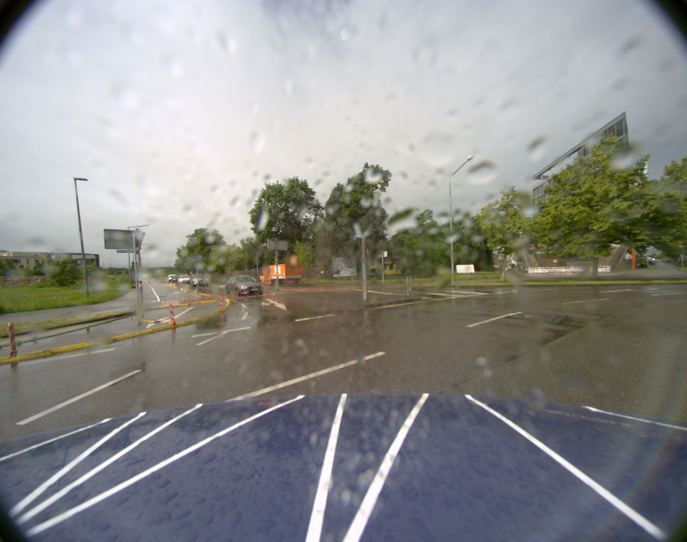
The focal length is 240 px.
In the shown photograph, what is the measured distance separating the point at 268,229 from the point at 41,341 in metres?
40.3

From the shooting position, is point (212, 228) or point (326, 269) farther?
point (212, 228)

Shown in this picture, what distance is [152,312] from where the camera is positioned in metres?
12.1

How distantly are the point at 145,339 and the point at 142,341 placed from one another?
0.20ft

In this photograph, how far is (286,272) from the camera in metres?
26.1

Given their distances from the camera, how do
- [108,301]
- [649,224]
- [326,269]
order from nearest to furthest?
[108,301]
[649,224]
[326,269]

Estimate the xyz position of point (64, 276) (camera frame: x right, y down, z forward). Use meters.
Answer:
(-40.55, 0.36, 34.82)

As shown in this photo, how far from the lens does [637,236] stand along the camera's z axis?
776 inches

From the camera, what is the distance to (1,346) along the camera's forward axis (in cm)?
625

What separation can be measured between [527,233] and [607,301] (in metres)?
11.8

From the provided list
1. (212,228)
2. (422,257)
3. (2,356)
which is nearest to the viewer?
(2,356)

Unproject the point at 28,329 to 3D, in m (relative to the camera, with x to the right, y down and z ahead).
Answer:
(-11.74, 2.07, 8.95)

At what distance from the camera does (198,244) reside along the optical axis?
6136cm

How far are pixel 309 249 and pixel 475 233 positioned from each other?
167 feet

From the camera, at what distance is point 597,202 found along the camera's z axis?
20.4 metres

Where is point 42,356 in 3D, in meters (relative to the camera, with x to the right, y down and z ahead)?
(-7.15, 1.97, 5.71)

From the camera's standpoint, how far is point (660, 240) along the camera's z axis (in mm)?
18973

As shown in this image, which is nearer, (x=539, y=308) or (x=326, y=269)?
(x=539, y=308)

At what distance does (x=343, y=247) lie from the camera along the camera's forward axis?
32.2m

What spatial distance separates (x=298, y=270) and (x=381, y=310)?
18.6m

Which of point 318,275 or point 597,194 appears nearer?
point 597,194

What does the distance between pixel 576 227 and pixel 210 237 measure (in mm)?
68239

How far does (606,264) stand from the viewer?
41.2 m
